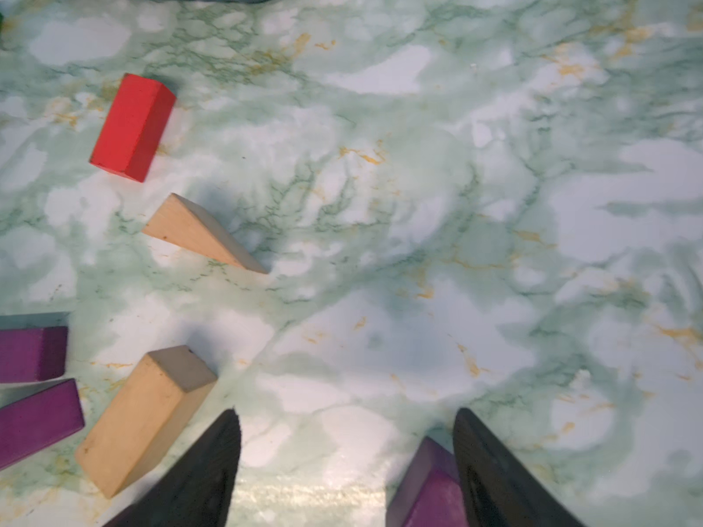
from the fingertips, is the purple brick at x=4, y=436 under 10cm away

nope

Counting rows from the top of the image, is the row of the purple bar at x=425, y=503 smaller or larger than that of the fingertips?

larger

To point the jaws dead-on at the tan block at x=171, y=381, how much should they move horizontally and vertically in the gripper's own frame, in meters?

left by 0.082 / down by 0.025

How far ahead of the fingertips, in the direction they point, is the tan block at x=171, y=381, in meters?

0.039

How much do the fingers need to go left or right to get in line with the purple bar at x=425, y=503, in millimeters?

right by 35

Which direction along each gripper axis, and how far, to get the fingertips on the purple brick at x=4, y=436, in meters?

left by 0.188 / down by 0.069 / forward by 0.042

